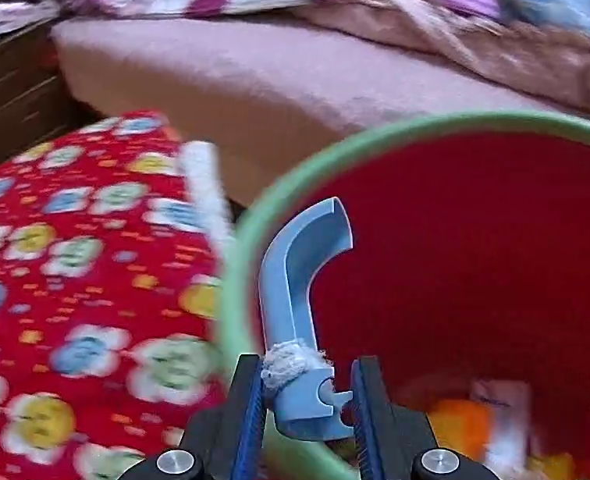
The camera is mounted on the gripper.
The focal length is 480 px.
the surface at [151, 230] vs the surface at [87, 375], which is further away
the surface at [151, 230]
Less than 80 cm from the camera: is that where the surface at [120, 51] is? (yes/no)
no
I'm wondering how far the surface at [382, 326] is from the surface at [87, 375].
approximately 21.7 cm
